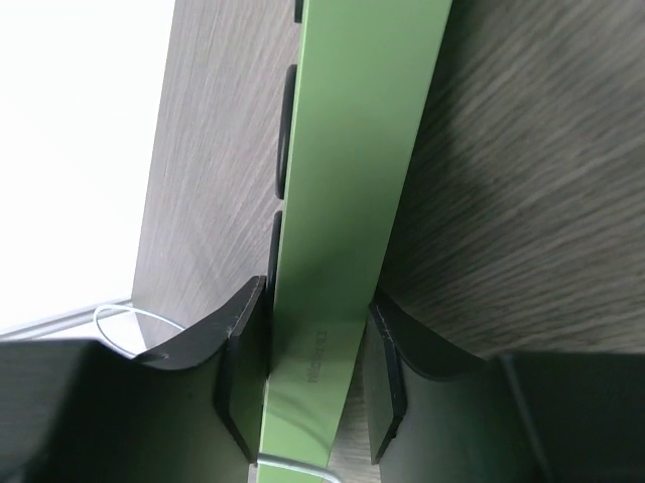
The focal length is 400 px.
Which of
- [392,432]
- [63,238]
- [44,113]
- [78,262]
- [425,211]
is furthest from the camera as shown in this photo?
[78,262]

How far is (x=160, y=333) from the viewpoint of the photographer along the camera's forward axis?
2.010 feet

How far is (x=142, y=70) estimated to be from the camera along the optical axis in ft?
1.027

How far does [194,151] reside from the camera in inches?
11.42

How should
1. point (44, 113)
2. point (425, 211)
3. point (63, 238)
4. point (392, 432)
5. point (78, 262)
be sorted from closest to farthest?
point (392, 432), point (425, 211), point (44, 113), point (63, 238), point (78, 262)

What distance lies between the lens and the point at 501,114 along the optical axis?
98mm

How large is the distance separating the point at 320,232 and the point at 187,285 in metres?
0.326

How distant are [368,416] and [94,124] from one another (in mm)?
350

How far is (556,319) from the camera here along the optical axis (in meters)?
0.098

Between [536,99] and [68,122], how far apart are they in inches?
14.45

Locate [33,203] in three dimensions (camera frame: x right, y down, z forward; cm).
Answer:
(-30.9, -4.0, 41.5)

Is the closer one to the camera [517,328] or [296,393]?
[517,328]

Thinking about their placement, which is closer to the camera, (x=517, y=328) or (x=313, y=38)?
(x=313, y=38)

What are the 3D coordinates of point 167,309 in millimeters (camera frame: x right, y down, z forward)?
(-206, 90, 519)

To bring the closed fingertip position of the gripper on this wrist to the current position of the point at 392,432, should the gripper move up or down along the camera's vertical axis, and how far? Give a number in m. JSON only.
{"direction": "down", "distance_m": 0.022}

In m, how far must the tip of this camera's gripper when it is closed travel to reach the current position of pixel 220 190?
0.142

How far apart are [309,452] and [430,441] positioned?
105 mm

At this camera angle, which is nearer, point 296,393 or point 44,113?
point 296,393

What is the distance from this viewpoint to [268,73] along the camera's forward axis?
0.181 meters

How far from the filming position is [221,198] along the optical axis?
26.7 centimetres

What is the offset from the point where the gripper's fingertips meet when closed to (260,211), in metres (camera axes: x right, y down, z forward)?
(-0.033, -0.034, 0.072)

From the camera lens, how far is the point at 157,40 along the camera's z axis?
29.4 cm

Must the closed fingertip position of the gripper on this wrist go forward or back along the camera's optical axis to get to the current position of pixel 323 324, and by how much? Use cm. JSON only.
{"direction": "back", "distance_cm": 3.0}

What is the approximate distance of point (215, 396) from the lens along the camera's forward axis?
6.6cm

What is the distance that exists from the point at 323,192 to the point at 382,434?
60 mm

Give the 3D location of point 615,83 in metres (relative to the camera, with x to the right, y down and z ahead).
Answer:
(0.058, -0.031, 0.078)
